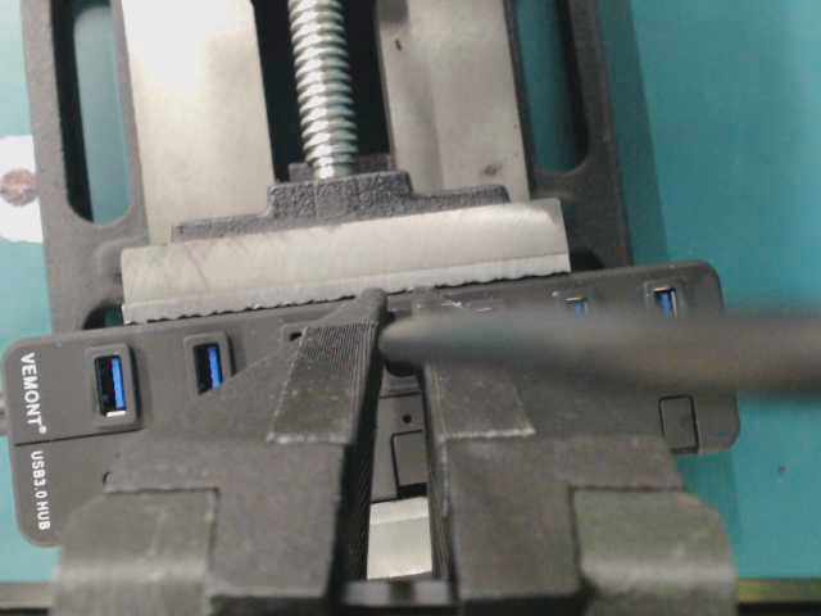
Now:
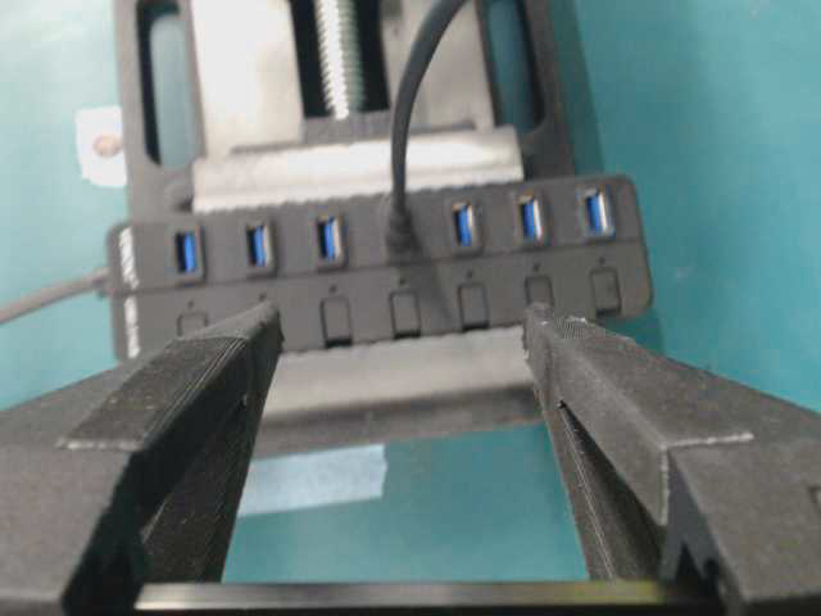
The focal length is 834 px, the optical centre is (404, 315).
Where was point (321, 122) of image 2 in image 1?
[297, 186]
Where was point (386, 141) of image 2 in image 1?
[386, 216]
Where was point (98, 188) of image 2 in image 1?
[10, 241]
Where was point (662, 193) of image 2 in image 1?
[734, 243]
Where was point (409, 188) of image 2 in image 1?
[419, 282]
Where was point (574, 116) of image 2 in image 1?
[624, 142]
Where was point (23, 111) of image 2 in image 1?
out of view
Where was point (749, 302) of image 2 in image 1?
out of view
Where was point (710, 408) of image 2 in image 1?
on the gripper
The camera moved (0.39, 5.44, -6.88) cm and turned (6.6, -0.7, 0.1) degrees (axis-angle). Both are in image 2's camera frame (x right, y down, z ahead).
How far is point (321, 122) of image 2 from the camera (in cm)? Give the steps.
Match in image 1: (297, 186)
Lens distortion: small
With the camera's turn undone = (297, 186) rotated by (-6.6, 0.7, -0.1) degrees = (308, 283)
Parallax in y = 283 − 122 = 161 px
Pixels from centre = 283 − 315 = -32 px
Depth = (focal length × move down − pixels from centre × move ahead) / parallax = (834 × 5.44 − (-32) × (-6.88)) / 161 = (4536.96 − 220.16) / 161 = 4316.8 / 161 = 26.8 cm
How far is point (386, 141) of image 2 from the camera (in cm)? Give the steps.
Match in image 1: (386, 216)
Lens distortion: small
With the camera's turn undone = (386, 216) rotated by (-6.6, 0.7, -0.1) degrees = (396, 313)
Parallax in y = 313 − 141 = 172 px
Pixels from centre = 313 − 315 = -2 px
Depth = (focal length × move down − pixels from centre × move ahead) / parallax = (834 × 5.44 − (-2) × (-6.88)) / 172 = (4536.96 − 13.76) / 172 = 4523.2 / 172 = 26.3 cm
